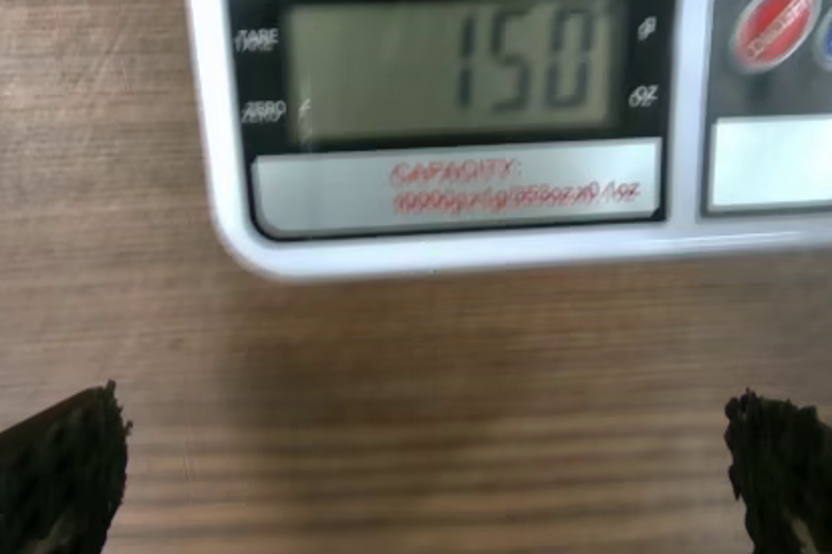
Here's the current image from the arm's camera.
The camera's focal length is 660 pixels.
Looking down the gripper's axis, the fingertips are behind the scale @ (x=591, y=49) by 3cm.
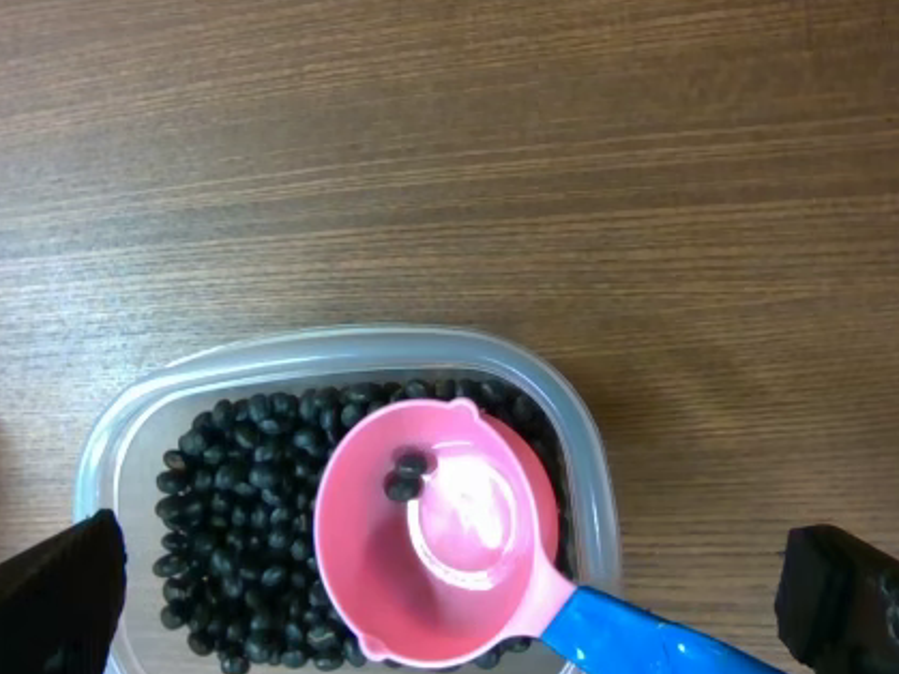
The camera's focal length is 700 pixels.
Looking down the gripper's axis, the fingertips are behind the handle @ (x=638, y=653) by 5cm.
